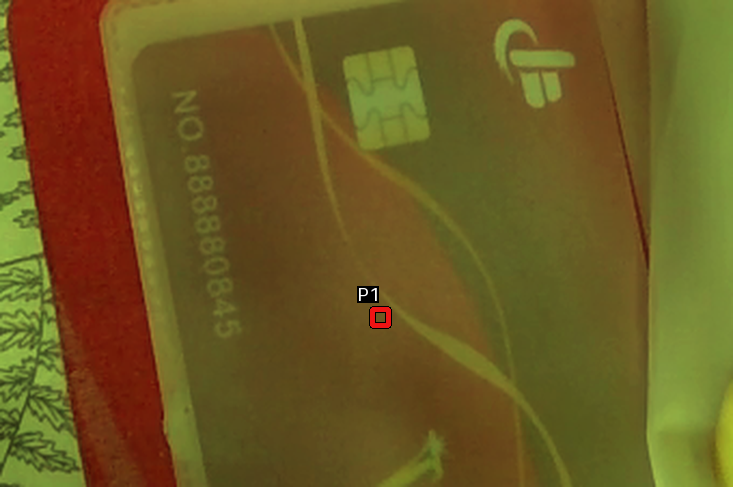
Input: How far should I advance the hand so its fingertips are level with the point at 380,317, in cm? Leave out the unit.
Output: 0.9
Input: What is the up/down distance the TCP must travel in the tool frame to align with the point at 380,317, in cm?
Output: up: 0.8
